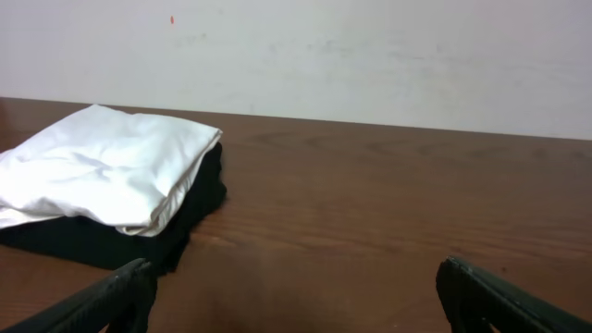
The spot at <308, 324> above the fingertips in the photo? No
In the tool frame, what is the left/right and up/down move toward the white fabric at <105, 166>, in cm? Left by 17.8 cm, down by 4.9 cm
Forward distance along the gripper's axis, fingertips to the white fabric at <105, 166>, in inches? 6.9 in
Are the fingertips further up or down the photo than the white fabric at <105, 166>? Down
